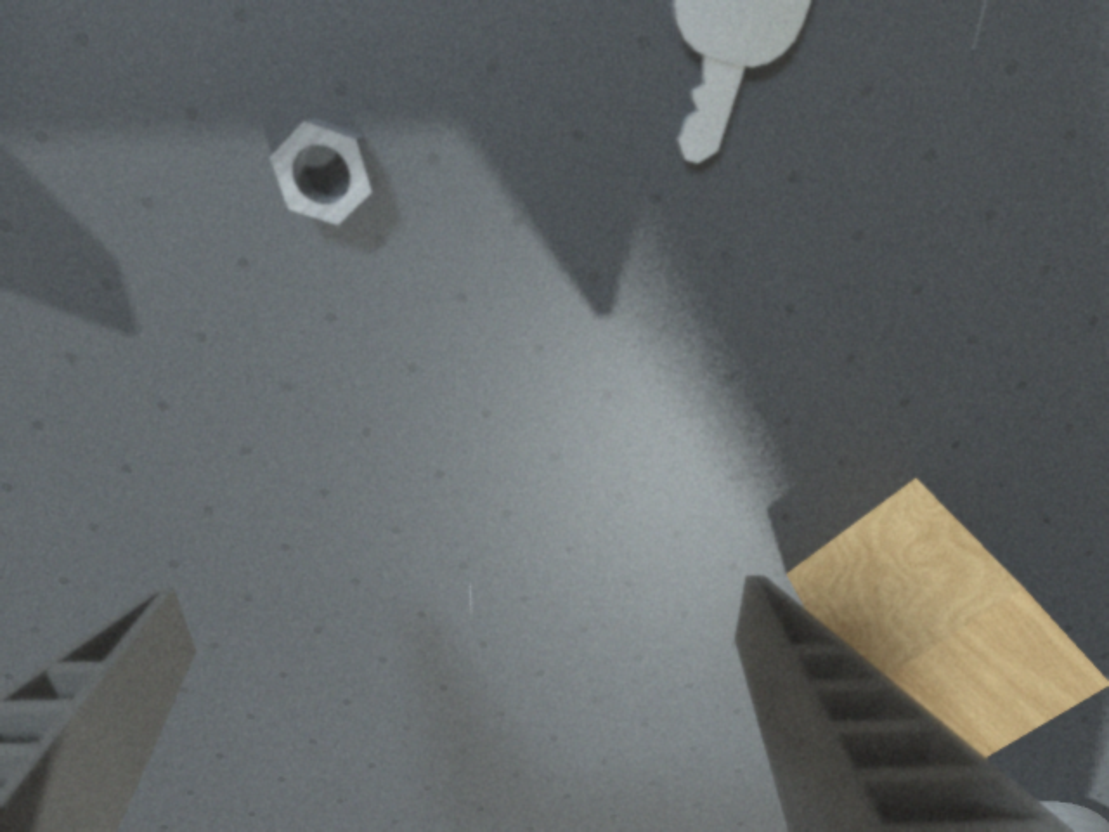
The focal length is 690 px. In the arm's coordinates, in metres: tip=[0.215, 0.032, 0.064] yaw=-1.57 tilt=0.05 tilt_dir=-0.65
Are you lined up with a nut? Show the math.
Nut: at (300, 184)
Going straight down, the gripper lands at: (478, 438)
Gap right in the picture ≈ -0.030 m
Gap up in the picture ≈ 0.059 m
Picture right, in the arm's axes = (cos(yaw), sin(yaw)) = (cos(-1.57), sin(-1.57)) = (0.001, -1.000)
Picture up, in the arm's axes = (-sin(yaw), cos(yaw)) = (1.000, 0.001)
Move = gap right * picture right + gap up * picture up = -0.030 * (0.001, -1.000) + 0.059 * (1.000, 0.001) = (0.059, 0.030) m
Goal = tip + move = (0.215, 0.032) + (0.059, 0.030) = (0.274, 0.062) m
Length of the move = sqrt(0.059^2 + 0.030^2) = 0.066 m
Lined up (within 0.02 m)? 0.066 >= 0.02, so no
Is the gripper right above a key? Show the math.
Key: at (726, 58)
Going straight down, the gripper lands at: (478, 438)
Gap right in the picture ≈ 0.050 m
Gap up in the picture ≈ 0.081 m
Picture right, in the arm's axes = (cos(yaw), sin(yaw)) = (cos(-1.57), sin(-1.57)) = (0.001, -1.000)
Picture up, in the arm's axes = (-sin(yaw), cos(yaw)) = (1.000, 0.001)
Move = gap right * picture right + gap up * picture up = 0.050 * (0.001, -1.000) + 0.081 * (1.000, 0.001) = (0.081, -0.050) m
Goal = tip + move = (0.215, 0.032) + (0.081, -0.050) = (0.296, -0.018) m
Length of the move = sqrt(0.081^2 + (-0.050)^2) = 0.095 m
Lined up (within 0.02 m)? 0.095 >= 0.02, so no
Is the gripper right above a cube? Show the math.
Cube: at (945, 621)
Going straight down, the gripper lands at: (478, 438)
Gap right in the picture ≈ 0.100 m
Gap up in the picture ≈ -0.026 m
Picture right, in the arm's axes = (cos(yaw), sin(yaw)) = (cos(-1.57), sin(-1.57)) = (0.001, -1.000)
Picture up, in the arm's axes = (-sin(yaw), cos(yaw)) = (1.000, 0.001)
Move = gap right * picture right + gap up * picture up = 0.100 * (0.001, -1.000) + (-0.026) * (1.000, 0.001) = (-0.026, -0.100) m
Goal = tip + move = (0.215, 0.032) + (-0.026, -0.100) = (0.189, -0.068) m
Length of the move = sqrt((-0.026)^2 + (-0.100)^2) = 0.103 m
Lined up (within 0.02 m)? 0.103 >= 0.02, so no
